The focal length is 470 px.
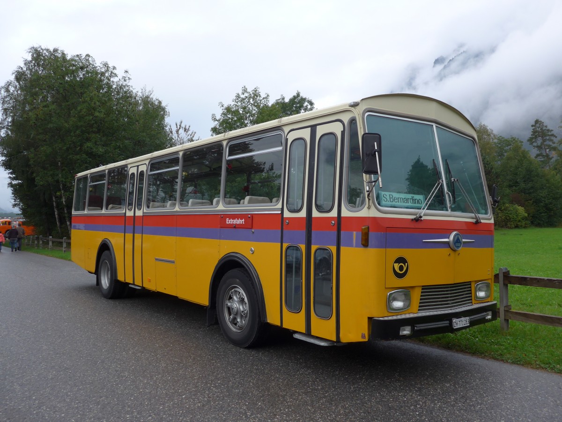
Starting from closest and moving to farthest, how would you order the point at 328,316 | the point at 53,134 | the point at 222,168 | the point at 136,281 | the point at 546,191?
the point at 328,316, the point at 222,168, the point at 136,281, the point at 53,134, the point at 546,191

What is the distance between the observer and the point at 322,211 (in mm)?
5078

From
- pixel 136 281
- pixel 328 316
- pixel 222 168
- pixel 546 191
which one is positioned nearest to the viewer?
pixel 328 316

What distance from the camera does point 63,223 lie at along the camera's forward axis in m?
36.7

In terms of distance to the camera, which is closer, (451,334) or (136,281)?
(451,334)

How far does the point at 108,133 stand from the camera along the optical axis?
1085 inches

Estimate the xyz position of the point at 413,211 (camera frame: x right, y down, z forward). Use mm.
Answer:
(1371, 7, 4875)

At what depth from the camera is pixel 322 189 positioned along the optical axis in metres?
5.13

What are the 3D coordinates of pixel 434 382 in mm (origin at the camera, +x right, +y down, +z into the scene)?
(1612, 1799, 4961)

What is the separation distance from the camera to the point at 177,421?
13.1ft

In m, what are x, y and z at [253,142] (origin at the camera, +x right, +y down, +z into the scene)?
(-0.37, -0.91, 6.29)

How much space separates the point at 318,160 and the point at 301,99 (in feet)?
176

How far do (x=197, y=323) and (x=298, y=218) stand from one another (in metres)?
3.41

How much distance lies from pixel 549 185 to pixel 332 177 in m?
76.8

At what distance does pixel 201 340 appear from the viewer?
6680 mm

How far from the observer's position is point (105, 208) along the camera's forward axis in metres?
10.6

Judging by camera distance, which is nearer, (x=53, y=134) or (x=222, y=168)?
(x=222, y=168)

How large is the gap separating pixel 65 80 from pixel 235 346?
2492 cm

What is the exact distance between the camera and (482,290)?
554cm

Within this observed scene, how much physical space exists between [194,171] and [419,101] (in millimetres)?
3669

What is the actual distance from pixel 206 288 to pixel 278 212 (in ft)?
6.24

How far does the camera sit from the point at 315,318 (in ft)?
16.5
